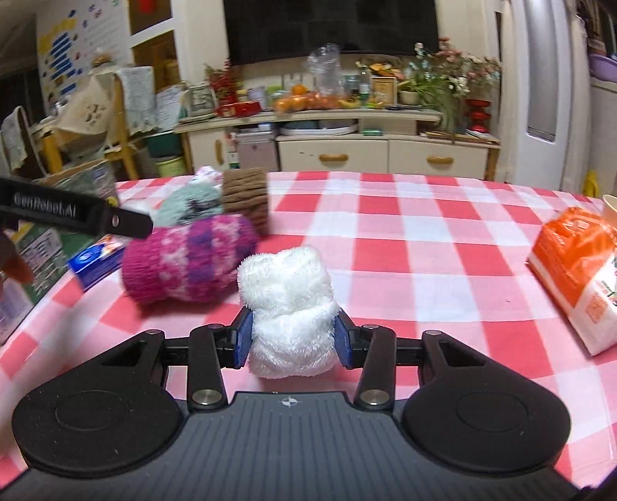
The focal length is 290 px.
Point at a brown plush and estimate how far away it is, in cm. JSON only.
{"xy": [241, 199], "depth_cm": 29.6}
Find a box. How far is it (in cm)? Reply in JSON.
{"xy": [101, 258], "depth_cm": 26.0}
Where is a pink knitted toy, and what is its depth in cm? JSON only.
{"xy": [191, 261], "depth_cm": 21.9}
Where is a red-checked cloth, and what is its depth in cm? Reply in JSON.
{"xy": [418, 253], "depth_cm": 28.4}
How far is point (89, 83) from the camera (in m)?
1.094
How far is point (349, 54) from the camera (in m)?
1.289
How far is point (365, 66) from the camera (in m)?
1.284
